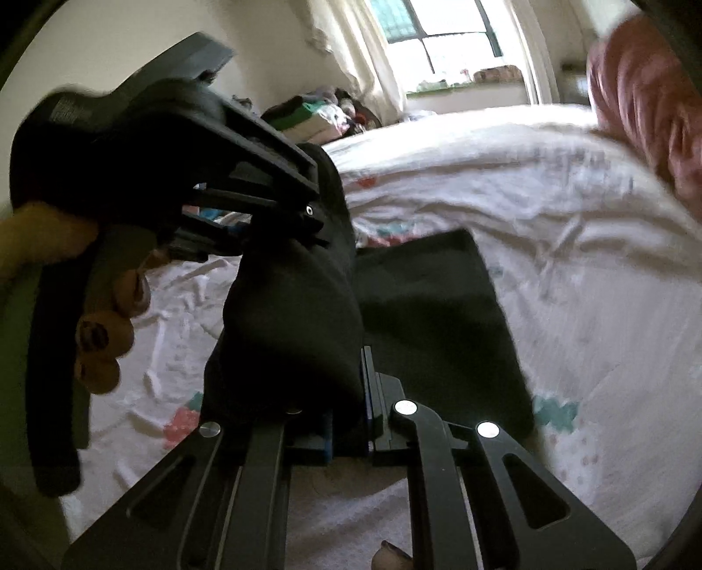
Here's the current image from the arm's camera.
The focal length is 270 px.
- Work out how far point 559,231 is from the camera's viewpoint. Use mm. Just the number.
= 221
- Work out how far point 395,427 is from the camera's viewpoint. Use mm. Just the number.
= 73
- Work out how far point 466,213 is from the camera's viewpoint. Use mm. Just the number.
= 313
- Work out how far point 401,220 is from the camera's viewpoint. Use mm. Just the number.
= 364
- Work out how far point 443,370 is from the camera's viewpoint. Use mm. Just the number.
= 151
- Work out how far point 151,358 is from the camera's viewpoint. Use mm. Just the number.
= 309
